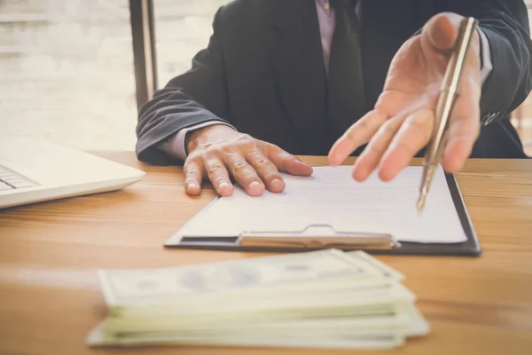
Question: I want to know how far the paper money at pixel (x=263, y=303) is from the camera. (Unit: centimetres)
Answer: Depth: 42.5 centimetres.

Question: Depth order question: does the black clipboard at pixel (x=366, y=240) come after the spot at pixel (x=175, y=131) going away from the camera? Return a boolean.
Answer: False

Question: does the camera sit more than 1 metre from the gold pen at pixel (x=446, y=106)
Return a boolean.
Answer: False

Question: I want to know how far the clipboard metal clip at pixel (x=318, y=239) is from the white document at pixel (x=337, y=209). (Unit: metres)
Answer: 0.087 metres or so.

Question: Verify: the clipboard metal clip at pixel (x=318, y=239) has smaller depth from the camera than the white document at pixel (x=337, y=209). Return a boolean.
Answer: True

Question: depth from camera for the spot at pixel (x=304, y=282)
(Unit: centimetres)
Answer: Looks like 43.8 centimetres.

